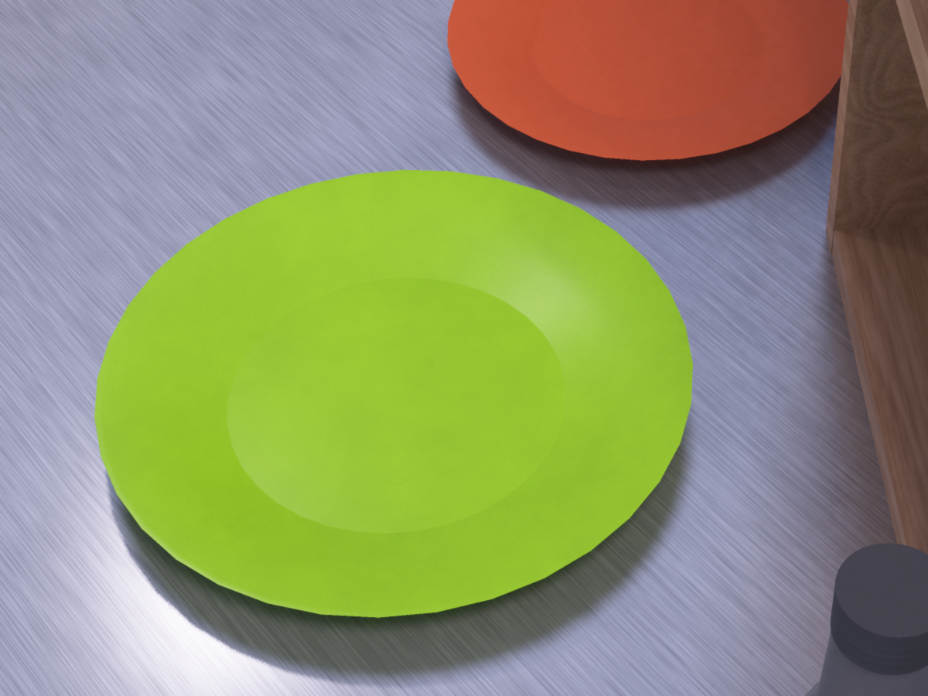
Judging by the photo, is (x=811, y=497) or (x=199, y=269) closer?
(x=811, y=497)

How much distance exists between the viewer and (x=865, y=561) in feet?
1.739

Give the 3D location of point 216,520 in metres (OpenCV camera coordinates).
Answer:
(-0.102, 0.071, 0.831)

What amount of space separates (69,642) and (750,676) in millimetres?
269

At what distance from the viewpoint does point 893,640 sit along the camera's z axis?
51.4 cm

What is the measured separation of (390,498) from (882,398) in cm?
21.1

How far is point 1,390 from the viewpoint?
2.967 feet

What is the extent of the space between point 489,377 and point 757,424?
0.118 m

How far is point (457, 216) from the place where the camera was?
0.943 meters

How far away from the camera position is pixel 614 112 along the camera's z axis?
1003mm

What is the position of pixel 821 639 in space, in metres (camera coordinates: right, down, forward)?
(0.139, 0.114, 0.789)

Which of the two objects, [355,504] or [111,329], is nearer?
[355,504]

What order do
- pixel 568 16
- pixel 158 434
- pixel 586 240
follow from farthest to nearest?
pixel 568 16 > pixel 586 240 > pixel 158 434

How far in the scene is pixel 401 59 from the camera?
1047 millimetres

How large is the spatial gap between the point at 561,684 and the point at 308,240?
0.864 feet

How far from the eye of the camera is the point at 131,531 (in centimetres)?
84.6

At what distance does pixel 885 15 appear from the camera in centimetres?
83.2
